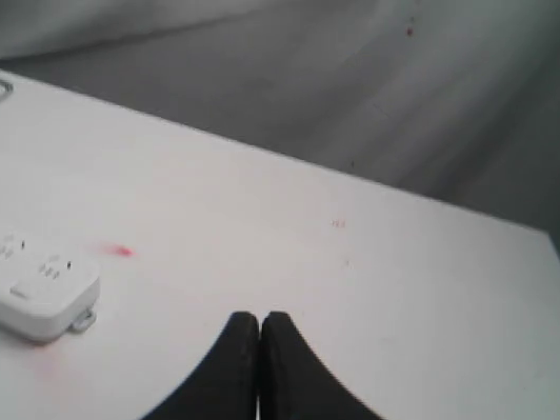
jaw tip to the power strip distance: 30.7 cm
